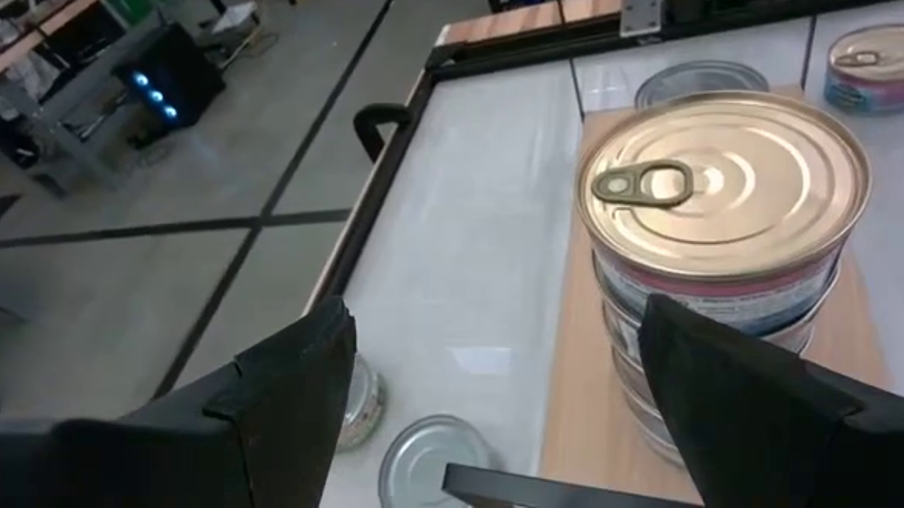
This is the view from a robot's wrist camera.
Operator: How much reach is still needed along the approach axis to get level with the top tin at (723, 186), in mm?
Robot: about 62 millimeters
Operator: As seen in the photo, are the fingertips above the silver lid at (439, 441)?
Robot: yes
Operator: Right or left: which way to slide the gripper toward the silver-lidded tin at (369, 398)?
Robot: left
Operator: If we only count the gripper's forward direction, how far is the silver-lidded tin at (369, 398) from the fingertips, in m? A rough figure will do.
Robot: about 0.26 meters
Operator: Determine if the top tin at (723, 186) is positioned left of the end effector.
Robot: no
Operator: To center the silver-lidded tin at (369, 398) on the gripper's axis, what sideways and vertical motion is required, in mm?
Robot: 82 millimeters left, then 225 millimeters down
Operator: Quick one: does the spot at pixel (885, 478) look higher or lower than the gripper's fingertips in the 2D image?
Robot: lower
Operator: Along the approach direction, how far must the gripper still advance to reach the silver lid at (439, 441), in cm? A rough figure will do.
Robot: about 21 centimeters
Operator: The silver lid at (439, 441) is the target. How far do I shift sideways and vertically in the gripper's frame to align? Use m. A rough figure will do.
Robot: 0.02 meters left, then 0.23 meters down
